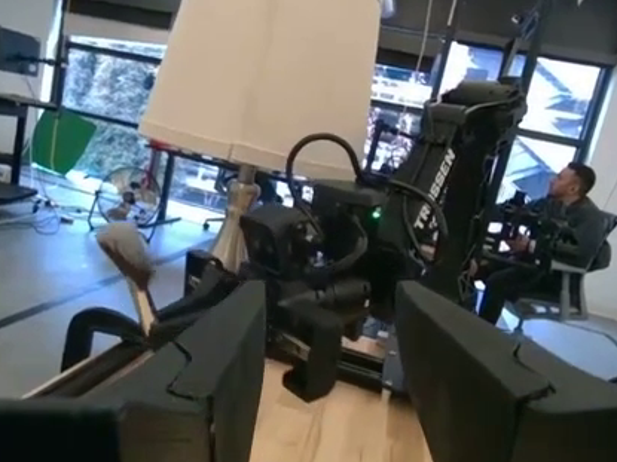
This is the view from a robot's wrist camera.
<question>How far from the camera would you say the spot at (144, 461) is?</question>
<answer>Depth: 4.0 centimetres.</answer>
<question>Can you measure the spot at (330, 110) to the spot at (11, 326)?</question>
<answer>Roughly 241.4 centimetres.</answer>
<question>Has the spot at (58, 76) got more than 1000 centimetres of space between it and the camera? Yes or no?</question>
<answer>no</answer>
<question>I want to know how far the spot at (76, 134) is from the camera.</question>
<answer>About 420.0 centimetres from the camera.</answer>
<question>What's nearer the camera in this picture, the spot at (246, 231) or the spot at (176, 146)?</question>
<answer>The spot at (246, 231) is closest.</answer>
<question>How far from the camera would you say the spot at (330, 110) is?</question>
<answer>Close to 46.9 centimetres.</answer>
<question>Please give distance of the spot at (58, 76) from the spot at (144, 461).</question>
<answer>The distance is about 524.4 centimetres.</answer>
